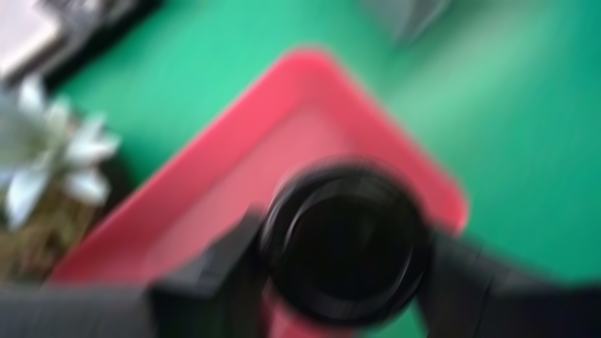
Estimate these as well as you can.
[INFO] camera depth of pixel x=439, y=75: 22.6 centimetres.
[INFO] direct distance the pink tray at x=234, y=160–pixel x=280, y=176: 3.3 centimetres.
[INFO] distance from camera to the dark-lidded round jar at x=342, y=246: 7.5 centimetres.
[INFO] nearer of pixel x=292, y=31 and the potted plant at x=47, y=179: The potted plant at x=47, y=179.
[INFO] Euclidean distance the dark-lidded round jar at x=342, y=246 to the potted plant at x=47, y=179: 13.3 centimetres.
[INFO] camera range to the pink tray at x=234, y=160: 21.0 centimetres.
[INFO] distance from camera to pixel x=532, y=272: 6.3 centimetres.
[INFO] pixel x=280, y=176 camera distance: 21.7 centimetres.
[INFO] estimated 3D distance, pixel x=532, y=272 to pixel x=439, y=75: 19.5 centimetres.
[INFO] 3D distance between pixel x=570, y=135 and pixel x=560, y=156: 1.8 centimetres.
